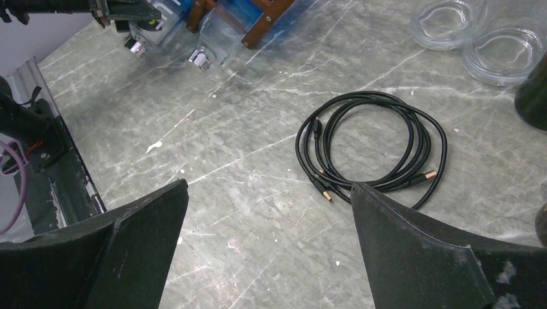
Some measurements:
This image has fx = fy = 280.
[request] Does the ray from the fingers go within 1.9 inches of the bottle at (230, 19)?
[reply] No
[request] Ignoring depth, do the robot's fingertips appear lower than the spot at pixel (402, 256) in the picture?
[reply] No
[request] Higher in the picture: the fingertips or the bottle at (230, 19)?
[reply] The bottle at (230, 19)
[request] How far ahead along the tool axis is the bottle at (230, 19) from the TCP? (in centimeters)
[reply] Approximately 34.6 centimeters
